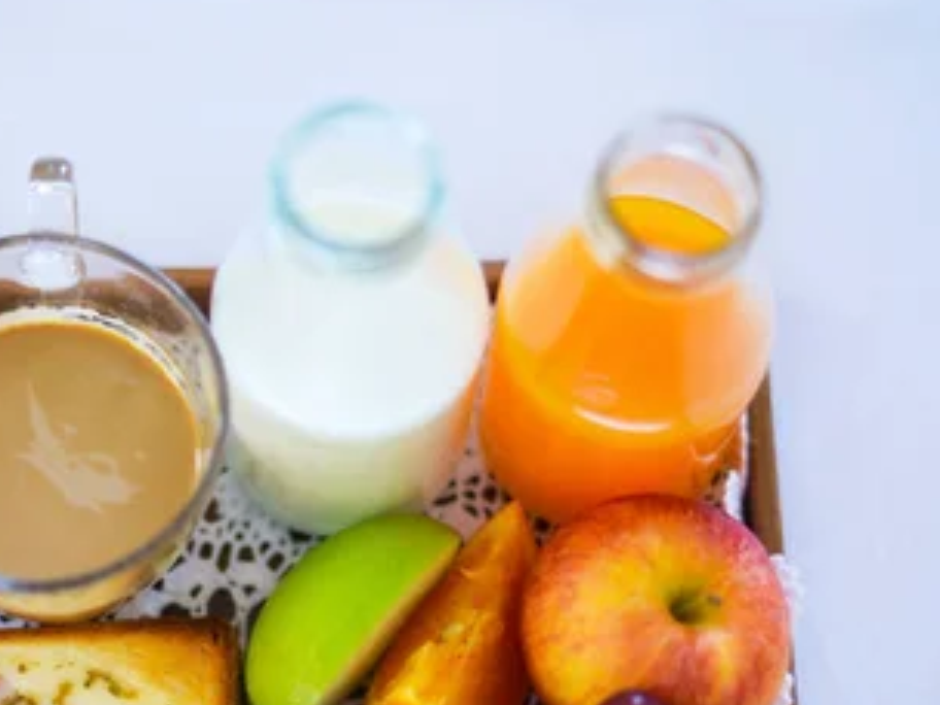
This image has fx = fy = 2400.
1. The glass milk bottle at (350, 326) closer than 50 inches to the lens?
yes
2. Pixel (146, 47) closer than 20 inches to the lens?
no
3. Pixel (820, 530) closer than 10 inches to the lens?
no
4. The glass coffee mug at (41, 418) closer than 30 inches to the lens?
yes
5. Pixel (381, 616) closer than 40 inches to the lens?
yes
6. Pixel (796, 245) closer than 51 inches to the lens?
yes
